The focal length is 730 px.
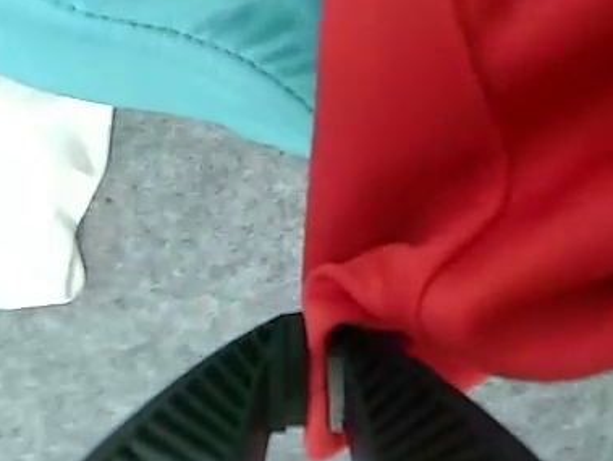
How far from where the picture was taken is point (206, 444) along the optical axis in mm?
97

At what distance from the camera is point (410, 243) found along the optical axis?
14.4cm

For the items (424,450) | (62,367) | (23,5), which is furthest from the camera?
(62,367)

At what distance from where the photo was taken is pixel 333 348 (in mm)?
125

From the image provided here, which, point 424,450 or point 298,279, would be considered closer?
point 424,450

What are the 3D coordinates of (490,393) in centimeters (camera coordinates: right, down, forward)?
(5.0, 4.4, 19.7)

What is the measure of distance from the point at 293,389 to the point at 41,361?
13.3 cm

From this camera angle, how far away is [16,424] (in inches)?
9.51

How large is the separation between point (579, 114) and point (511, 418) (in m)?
0.10

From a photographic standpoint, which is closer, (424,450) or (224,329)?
(424,450)

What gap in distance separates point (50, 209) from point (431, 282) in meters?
0.11

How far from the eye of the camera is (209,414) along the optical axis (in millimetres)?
102

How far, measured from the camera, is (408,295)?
142 mm

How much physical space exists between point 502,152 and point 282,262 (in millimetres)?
76

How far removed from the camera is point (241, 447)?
98mm

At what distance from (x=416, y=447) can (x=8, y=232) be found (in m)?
0.14

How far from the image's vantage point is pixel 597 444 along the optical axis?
19.4 centimetres

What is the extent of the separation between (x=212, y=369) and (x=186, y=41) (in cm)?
6.3

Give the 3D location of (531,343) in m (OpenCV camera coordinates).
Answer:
(0.045, 0.023, 0.145)

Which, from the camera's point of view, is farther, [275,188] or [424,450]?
[275,188]

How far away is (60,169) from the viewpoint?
0.19 meters

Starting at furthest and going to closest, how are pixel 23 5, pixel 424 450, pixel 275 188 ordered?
pixel 275 188
pixel 23 5
pixel 424 450

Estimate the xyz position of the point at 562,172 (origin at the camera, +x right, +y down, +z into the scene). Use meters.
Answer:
(0.050, -0.011, 0.139)
